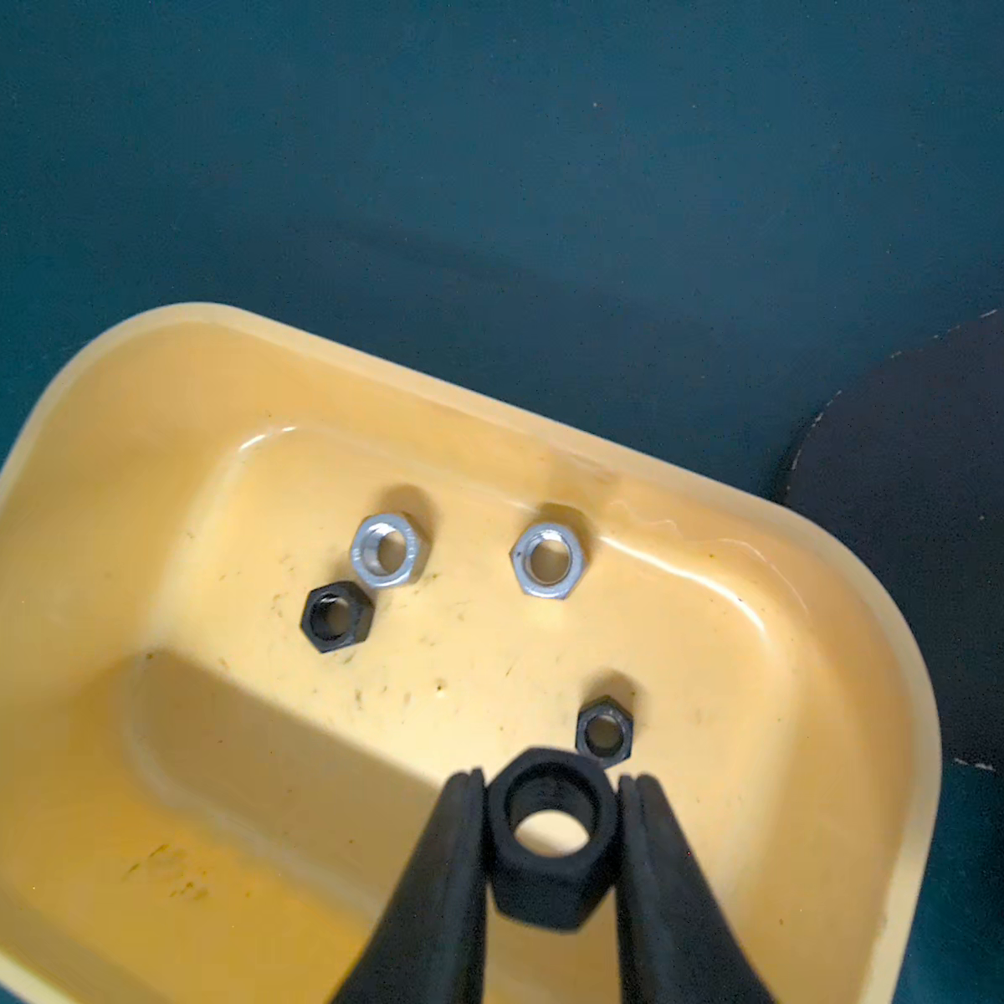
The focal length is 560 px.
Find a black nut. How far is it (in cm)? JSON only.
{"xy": [550, 857], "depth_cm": 7.8}
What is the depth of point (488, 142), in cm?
24.1
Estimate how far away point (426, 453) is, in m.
0.199
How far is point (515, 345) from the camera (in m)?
0.223
